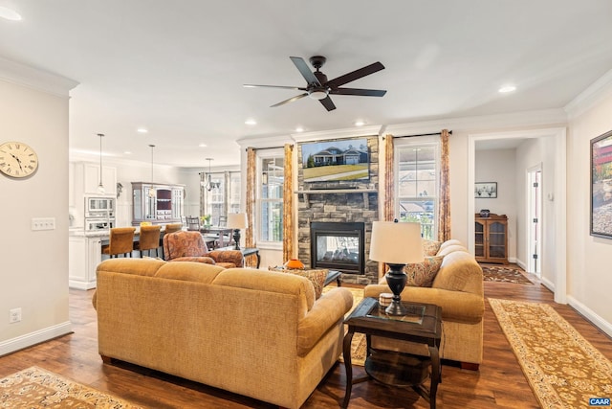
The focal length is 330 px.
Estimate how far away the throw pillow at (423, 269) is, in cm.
289.8
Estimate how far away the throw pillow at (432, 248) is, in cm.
440.6
